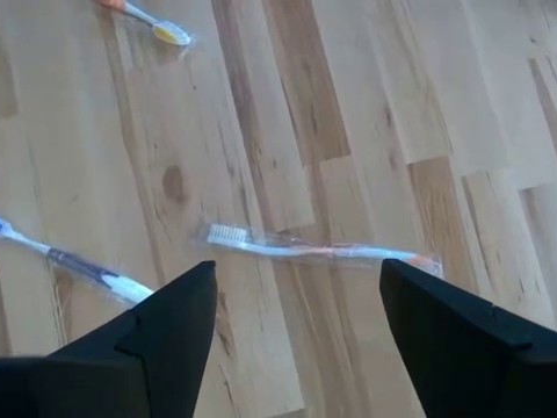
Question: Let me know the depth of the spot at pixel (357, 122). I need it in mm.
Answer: ~329 millimetres

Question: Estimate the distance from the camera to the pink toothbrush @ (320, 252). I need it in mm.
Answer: ~315 millimetres

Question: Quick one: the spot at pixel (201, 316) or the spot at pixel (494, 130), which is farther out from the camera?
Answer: the spot at pixel (494, 130)

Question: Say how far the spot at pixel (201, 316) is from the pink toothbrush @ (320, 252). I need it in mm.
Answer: ~234 millimetres

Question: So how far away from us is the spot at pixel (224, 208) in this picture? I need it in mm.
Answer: ~316 millimetres

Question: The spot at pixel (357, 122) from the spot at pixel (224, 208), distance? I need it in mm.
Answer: ~137 millimetres

